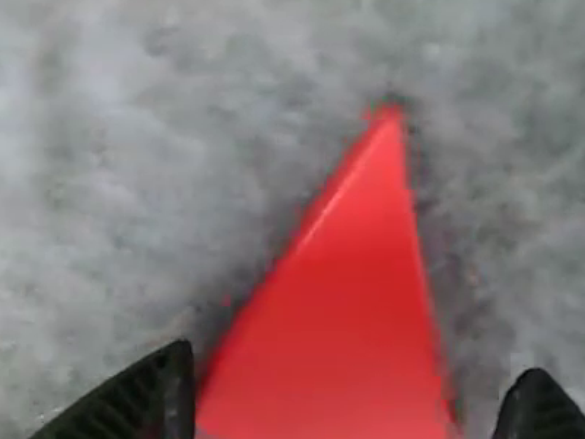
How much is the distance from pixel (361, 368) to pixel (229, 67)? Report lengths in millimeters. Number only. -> 58
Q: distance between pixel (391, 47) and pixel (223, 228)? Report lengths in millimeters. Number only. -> 41
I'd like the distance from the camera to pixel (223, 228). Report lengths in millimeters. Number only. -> 119
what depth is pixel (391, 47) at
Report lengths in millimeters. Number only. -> 105
